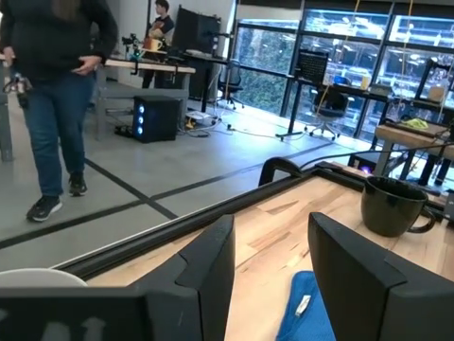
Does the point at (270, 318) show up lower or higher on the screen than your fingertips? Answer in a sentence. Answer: The point at (270, 318) is lower in the shot.
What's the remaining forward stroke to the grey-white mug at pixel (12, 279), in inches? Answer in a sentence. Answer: For the fingertips to be even with the grey-white mug at pixel (12, 279), the arm must advance 3.2 in.
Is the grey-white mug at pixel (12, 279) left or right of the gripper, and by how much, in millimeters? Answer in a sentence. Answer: Lining my fingers up with the grey-white mug at pixel (12, 279) takes a sideways move of 175 mm left.
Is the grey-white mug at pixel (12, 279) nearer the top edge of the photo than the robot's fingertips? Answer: No.
